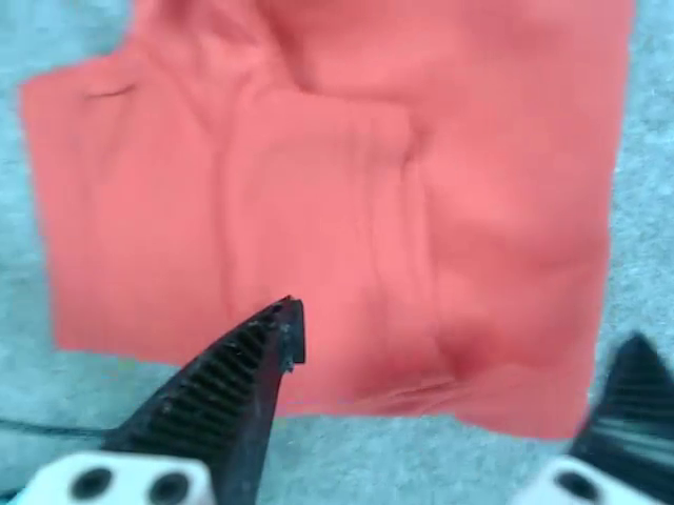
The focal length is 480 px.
Quick check: how far is the spot at pixel (667, 304) from the spot at pixel (54, 228)?
(1) 24 cm (2) 13 cm (3) 88 cm (4) 46 cm
-> (1)
What's the camera's distance to the spot at pixel (130, 186)?
(1) 9 cm (2) 17 cm
-> (2)
Out of the spot at pixel (97, 291) and the spot at pixel (198, 444), which is closer in?
(1) the spot at pixel (97, 291) (2) the spot at pixel (198, 444)
-> (2)
How far does the spot at pixel (325, 487) lie from the point of view of this shot?
(1) 236 cm (2) 110 cm (3) 51 cm (4) 24 cm
-> (4)
in the picture how much farther away the spot at pixel (291, 485) is than the spot at pixel (54, 228)
(1) 3 cm (2) 2 cm (3) 6 cm (4) 11 cm
-> (3)
Can you tell how far the spot at pixel (667, 304) is from the camera?
(1) 20 cm (2) 13 cm (3) 50 cm (4) 31 cm
-> (1)
